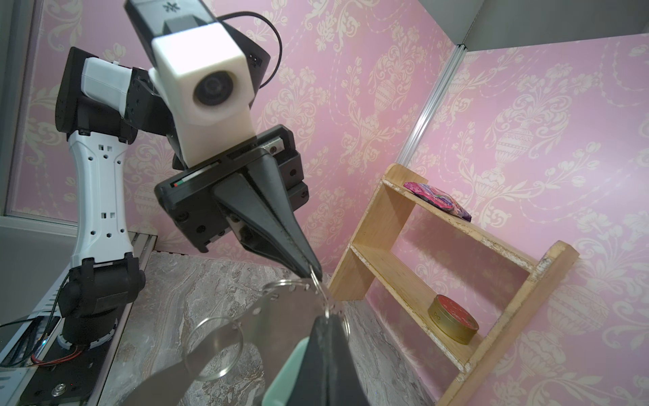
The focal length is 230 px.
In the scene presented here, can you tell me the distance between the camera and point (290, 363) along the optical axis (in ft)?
0.229

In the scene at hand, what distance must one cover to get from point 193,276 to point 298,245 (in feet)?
1.966

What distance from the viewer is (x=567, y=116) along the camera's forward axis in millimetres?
554

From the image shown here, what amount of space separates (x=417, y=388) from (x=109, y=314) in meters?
0.721

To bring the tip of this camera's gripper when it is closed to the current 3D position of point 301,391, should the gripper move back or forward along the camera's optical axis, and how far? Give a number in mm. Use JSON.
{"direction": "back", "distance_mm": 34}

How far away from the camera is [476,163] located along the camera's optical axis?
71.0cm

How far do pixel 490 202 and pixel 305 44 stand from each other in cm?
67.7

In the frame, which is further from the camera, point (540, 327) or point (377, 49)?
point (377, 49)

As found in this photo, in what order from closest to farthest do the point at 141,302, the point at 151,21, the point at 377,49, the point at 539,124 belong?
the point at 151,21, the point at 141,302, the point at 539,124, the point at 377,49

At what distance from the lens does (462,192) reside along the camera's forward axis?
722 millimetres

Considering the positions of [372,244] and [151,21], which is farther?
[372,244]

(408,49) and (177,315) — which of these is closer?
(177,315)

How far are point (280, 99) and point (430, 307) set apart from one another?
66.2 centimetres

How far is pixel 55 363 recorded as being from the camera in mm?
333

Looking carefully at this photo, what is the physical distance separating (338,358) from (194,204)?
0.399ft

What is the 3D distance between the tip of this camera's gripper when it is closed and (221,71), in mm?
110

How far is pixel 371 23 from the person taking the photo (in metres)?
0.700

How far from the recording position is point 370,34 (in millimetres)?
712

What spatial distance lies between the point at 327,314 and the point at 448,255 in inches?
28.79

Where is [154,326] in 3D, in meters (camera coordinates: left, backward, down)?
(0.340, -0.450, 0.238)

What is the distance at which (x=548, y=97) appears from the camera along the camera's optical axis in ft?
1.953

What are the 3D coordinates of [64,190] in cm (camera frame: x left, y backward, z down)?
(63.0, -54.7, -1.5)

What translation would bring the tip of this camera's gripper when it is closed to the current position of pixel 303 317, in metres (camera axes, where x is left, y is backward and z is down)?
(0.032, -0.236, 0.112)

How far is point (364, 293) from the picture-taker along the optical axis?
2.839 feet

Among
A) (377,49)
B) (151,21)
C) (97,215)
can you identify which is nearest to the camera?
(151,21)

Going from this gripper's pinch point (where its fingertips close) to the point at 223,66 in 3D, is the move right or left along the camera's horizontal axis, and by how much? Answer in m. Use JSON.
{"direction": "left", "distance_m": 0.042}

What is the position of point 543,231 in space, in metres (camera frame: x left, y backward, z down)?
(-0.516, -0.541, 0.075)
